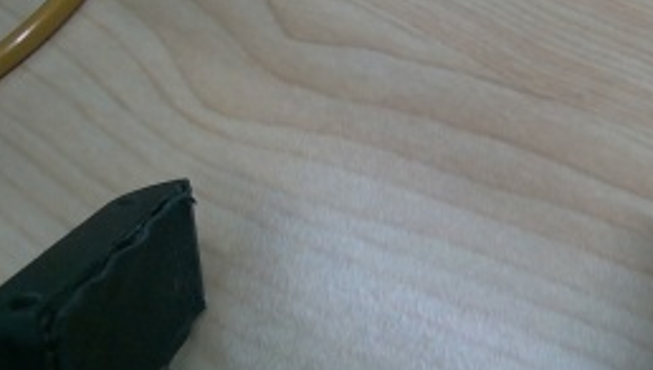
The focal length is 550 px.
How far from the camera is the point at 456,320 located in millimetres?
94

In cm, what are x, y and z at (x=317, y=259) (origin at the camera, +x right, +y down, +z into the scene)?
(-0.1, 1.4, 10.2)

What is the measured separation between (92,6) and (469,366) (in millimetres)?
117

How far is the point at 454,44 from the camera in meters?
0.120

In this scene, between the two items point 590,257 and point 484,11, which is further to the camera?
point 484,11

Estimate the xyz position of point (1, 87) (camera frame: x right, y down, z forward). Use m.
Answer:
(-0.070, -0.021, 0.128)

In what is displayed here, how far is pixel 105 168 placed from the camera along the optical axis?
0.116 meters

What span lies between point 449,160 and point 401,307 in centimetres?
3.1

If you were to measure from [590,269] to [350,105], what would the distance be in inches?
2.26

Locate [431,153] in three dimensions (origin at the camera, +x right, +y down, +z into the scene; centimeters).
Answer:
(2.1, -0.6, 10.9)

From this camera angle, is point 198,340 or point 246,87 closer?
point 198,340

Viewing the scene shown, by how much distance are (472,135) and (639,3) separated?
5.5cm

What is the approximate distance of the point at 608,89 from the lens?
4.34 inches

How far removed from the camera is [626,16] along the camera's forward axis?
4.65 inches

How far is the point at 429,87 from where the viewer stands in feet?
0.380

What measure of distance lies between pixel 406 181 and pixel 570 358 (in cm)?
4.3

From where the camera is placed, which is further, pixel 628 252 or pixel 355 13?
pixel 355 13

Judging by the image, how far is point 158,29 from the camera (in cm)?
13.1

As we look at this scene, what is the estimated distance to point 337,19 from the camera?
0.127m

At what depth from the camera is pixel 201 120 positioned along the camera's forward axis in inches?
4.67

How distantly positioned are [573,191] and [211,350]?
72 mm
